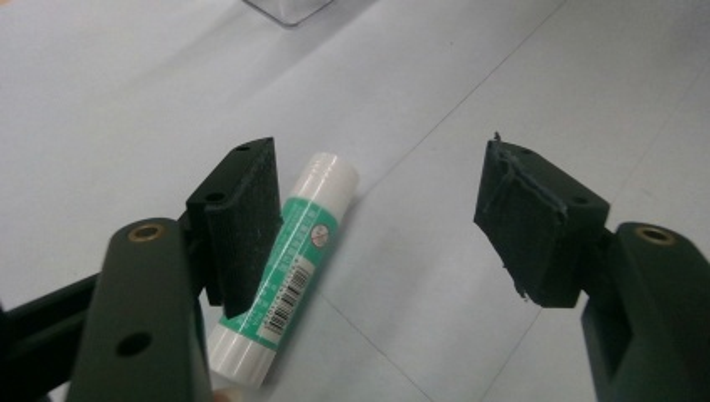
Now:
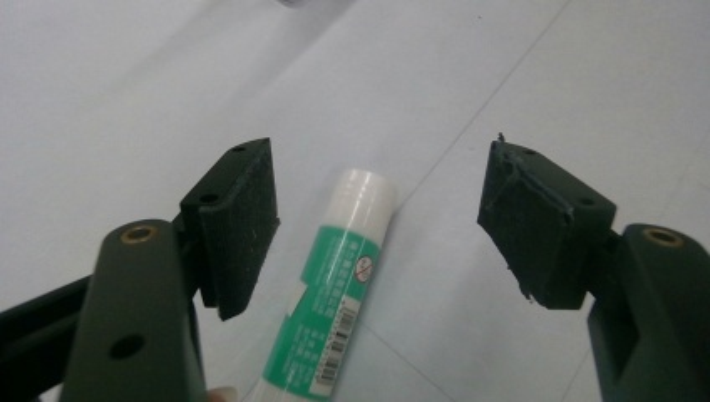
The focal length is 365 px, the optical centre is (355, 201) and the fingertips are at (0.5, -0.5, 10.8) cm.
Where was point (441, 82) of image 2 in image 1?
[412, 93]
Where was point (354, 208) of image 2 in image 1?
[319, 185]
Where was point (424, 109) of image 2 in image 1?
[395, 115]
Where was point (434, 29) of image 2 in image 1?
[411, 50]
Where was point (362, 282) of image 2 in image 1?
[318, 247]
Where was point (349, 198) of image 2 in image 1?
[315, 176]
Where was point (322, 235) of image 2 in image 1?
[287, 205]
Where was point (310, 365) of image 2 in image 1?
[260, 311]
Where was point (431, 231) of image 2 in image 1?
[390, 217]
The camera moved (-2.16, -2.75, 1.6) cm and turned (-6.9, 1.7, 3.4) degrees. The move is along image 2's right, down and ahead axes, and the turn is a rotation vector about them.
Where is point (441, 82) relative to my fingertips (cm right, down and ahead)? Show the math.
Same point in image 1: (412, 93)
Lens distortion: small
Without the rotation = (412, 93) rotated by (6.9, -1.7, -3.4) degrees = (395, 41)
Disparity in x = 395 - 441 = -46 px
Pixels from centre = 395 - 355 = 40 px
Depth = (focal length * move right - pixels from centre * move ahead) / disparity = (365 * (-2.16) - 40 * 1.6) / (-46) = (-788.4 - 64) / (-46) = -852.4 / (-46) = 18.5 cm
Right of the camera = (x - centre x) * depth / focal length = (441 - 355) * 18.5 / 365 = 4.4 cm
Down from the camera = (y - centre y) * depth / focal length = (82 - 201) * 18.5 / 365 = -6.0 cm
Offset = (right, down, depth) - fingertips = (4.4, -6.0, 18.5) - (0.5, -0.5, 10.8) = (3.9, -5.5, 7.7) cm
Between the fingers? no
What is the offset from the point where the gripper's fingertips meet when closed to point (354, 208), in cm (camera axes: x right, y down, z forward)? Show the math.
Same point in image 1: (319, 185)
Lens distortion: small
Without the rotation = (319, 185) rotated by (6.9, -1.7, -3.4) degrees = (305, 143)
Disparity in y = 143 - 208 = -65 px
Pixels from centre = 143 - 201 = -58 px
Depth = (focal length * move down - pixels from centre * move ahead) / disparity = (365 * (-2.75) - (-58) * 1.6) / (-65) = (-1003.75 - (-92.8)) / (-65) = -910.95 / (-65) = 14.0 cm
Right of the camera = (x - centre x) * depth / focal length = (354 - 355) * 14.0 / 365 = 0.0 cm
Down from the camera = (y - centre y) * depth / focal length = (208 - 201) * 14.0 / 365 = 0.3 cm
Offset = (right, down, depth) - fingertips = (0.0, 0.3, 14.0) - (0.5, -0.5, 10.8) = (-0.5, 0.8, 3.2) cm
Between the fingers? no
